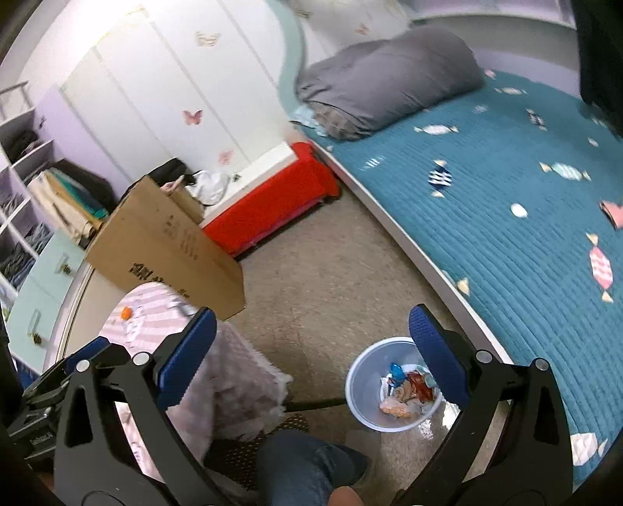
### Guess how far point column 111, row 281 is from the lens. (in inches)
35.1in

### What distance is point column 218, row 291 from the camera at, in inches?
44.4in

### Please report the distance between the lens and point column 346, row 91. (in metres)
0.815m

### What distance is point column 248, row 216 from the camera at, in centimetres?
133.2cm

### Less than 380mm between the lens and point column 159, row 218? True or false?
False

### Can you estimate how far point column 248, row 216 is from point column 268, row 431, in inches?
44.9in

